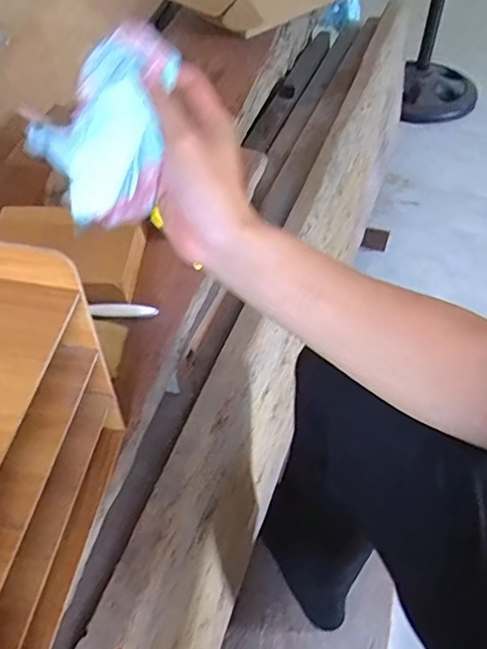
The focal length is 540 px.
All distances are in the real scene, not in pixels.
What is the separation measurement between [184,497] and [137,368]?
136 millimetres

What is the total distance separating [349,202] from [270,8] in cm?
46.4

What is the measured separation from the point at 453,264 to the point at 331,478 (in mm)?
906

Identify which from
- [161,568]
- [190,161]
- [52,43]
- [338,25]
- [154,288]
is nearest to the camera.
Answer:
[190,161]

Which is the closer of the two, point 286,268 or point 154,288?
point 286,268

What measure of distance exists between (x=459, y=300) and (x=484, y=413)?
943 mm

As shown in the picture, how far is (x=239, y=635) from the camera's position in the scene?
770 millimetres

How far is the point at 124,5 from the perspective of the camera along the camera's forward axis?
101.4 centimetres

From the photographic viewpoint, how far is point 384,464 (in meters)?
0.462

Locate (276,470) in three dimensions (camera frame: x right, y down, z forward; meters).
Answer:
(0.052, 0.231, 0.854)

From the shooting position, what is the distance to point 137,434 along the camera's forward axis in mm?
512

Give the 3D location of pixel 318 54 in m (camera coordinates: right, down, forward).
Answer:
(0.171, -0.612, 1.227)

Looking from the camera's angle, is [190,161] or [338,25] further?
[338,25]

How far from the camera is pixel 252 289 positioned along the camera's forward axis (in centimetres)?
39.8

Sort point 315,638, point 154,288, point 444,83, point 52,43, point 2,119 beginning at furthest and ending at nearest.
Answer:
point 444,83, point 52,43, point 2,119, point 315,638, point 154,288

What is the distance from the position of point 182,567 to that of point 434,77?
1609 millimetres

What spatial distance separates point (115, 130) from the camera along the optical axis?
1.170 feet

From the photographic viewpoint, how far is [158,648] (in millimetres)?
513

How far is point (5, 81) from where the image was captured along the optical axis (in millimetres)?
898

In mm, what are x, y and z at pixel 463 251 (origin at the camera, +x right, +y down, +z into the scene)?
(520, -171, 1276)

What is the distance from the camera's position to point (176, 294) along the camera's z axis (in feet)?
1.947

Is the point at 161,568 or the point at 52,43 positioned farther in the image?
the point at 52,43

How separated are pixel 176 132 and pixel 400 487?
1.091ft
